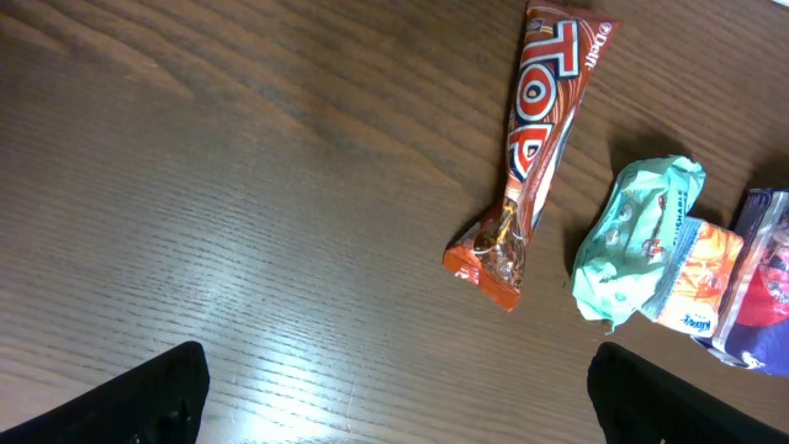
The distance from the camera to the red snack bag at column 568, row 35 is 20.9cm.
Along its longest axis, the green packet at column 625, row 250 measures 11.0cm.
